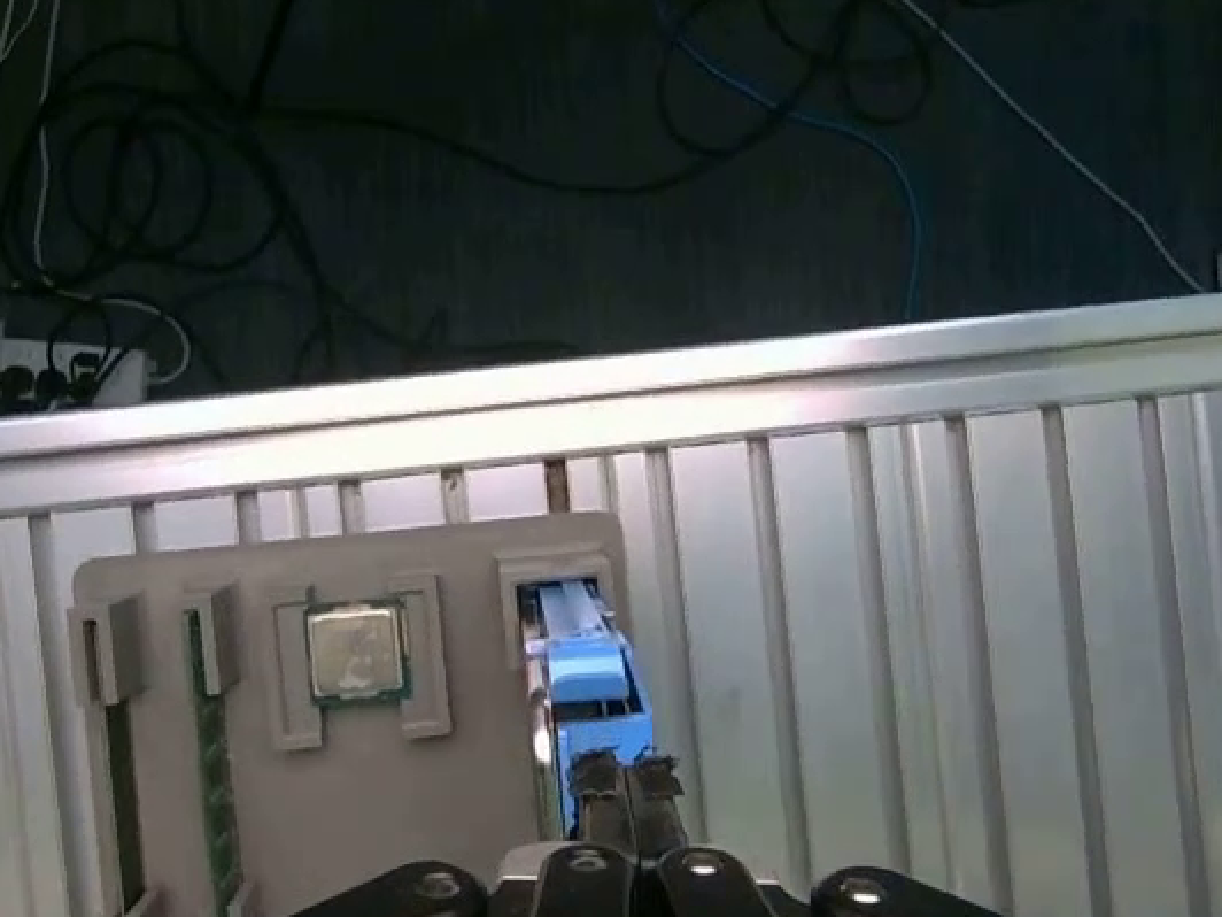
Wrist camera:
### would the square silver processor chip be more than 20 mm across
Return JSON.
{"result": true}

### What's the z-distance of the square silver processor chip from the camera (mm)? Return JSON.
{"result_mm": 328}

